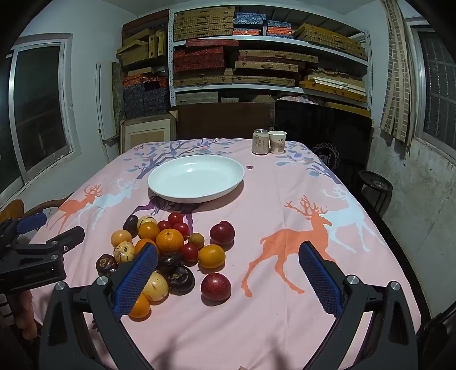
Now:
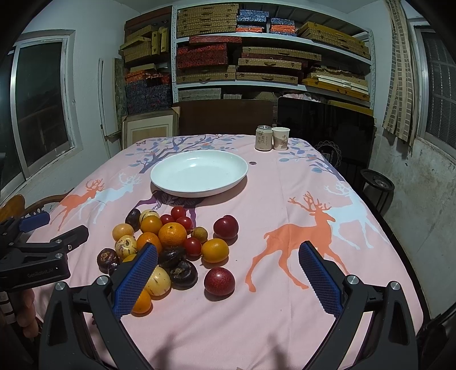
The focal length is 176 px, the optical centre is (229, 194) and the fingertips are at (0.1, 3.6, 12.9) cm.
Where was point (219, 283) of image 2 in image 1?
[215, 288]
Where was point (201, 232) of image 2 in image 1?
[198, 238]
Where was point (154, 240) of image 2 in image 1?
[153, 243]
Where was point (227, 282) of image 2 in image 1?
[223, 287]
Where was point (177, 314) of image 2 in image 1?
[175, 318]
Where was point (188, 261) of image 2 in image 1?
[185, 266]
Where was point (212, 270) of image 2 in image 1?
[208, 276]
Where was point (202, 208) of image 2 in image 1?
[199, 214]
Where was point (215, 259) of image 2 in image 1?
[211, 265]
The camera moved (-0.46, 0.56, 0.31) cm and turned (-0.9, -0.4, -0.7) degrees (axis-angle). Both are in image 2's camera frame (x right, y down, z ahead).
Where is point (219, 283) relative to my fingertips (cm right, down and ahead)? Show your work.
Same point in image 1: (215, 288)
Lens distortion: too large to triangulate
Depth by eye ≈ 19.0 cm
Right of the camera ≈ -1.2 cm
Down from the camera ≈ 10.6 cm
Offset = (right, down, depth) - fingertips = (-1.2, 10.6, 19.0) - (0.1, 3.6, 12.9) = (-1.3, 7.0, 6.1) cm
Between the fingers? no
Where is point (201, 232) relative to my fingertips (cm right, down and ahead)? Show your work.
Same point in image 1: (198, 238)
Lens distortion: small
Corrected for the turn = (198, 238) rotated by (0.9, 0.4, 0.7) degrees = (199, 235)
Parallax in y = 235 - 232 = 3 px, too small to triangulate
Depth by eye ≈ 27.7 cm
Right of the camera ≈ -4.4 cm
Down from the camera ≈ 6.2 cm
Offset = (right, down, depth) - fingertips = (-4.4, 6.2, 27.7) - (0.1, 3.6, 12.9) = (-4.5, 2.6, 14.8) cm
Between the fingers? no
